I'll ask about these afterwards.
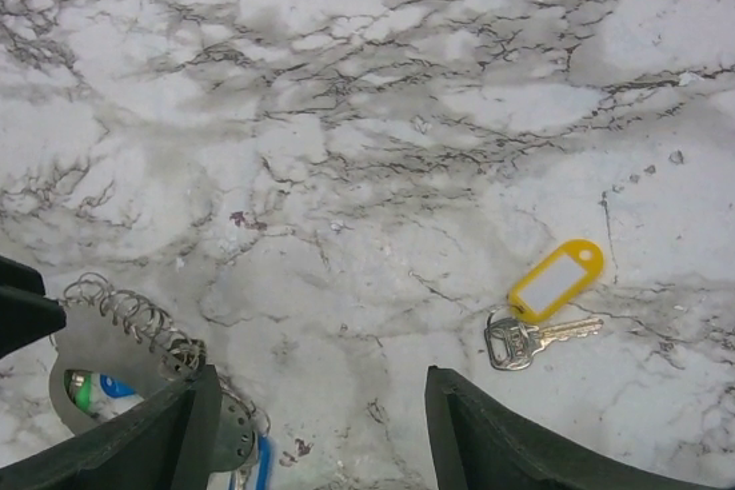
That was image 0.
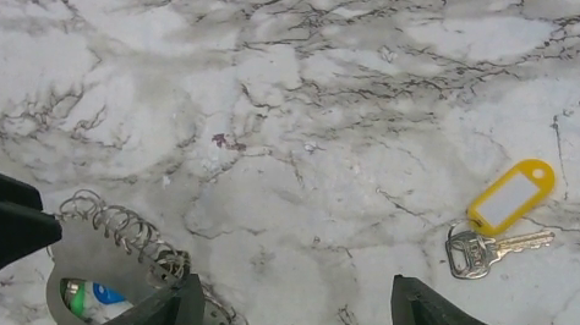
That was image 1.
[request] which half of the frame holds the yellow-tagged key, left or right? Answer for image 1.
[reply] right
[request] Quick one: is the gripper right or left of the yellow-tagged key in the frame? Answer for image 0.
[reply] left
